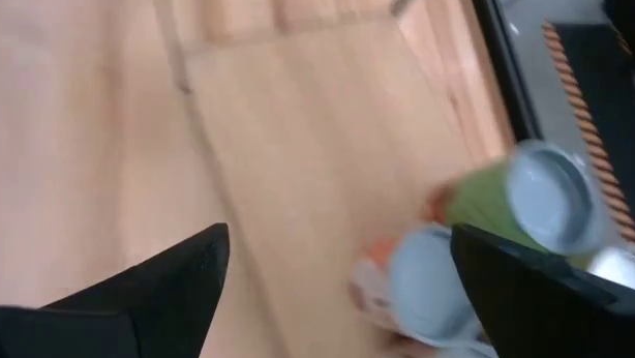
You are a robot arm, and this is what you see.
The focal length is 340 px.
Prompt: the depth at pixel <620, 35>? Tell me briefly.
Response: Pixel <620, 35> is at a depth of 174.8 centimeters.

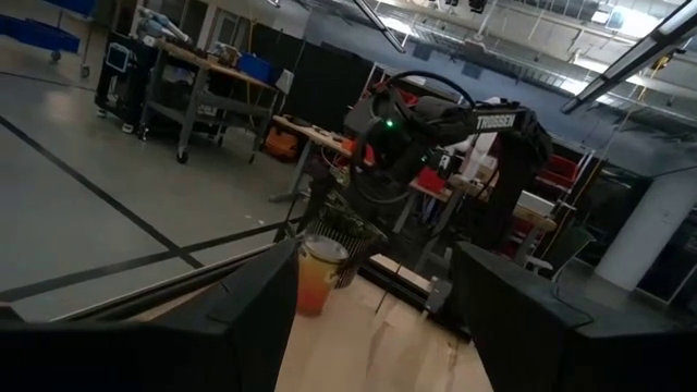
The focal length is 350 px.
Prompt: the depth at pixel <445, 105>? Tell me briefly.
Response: Pixel <445, 105> is at a depth of 46.1 centimeters.

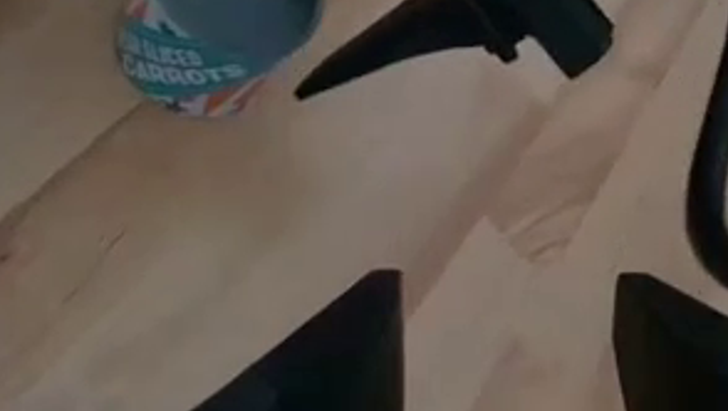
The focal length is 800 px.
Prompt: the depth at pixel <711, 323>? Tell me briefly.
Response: Pixel <711, 323> is at a depth of 8.5 centimeters.

